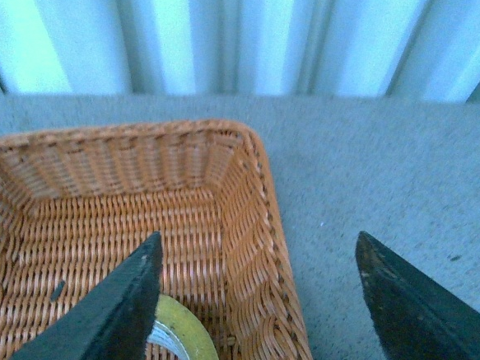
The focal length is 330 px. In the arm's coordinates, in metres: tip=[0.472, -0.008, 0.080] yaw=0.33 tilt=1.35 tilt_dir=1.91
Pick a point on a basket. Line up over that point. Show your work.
Basket: at (60, 203)
Going straight down, the gripper lands: below the image
Error right in the image ≈ -0.165 m
Error up in the image ≈ 0.139 m
Image right, in the arm's axes = (cos(yaw), sin(yaw)) = (cos(0.33), sin(0.33)) = (0.946, 0.324)
Image up, in the arm's axes = (-sin(yaw), cos(yaw)) = (-0.324, 0.946)
Move = error right × image right + error up × image up = -0.165 × (0.946, 0.324) + 0.139 × (-0.324, 0.946) = (-0.201, 0.078) m
Target = tip + move = (0.472, -0.008) + (-0.201, 0.078) = (0.271, 0.070) m
Distance to move = √((-0.201)² + 0.078²) = 0.216 m
Lined up already (within 0.02 m)? 0.216 ≥ 0.02, so no
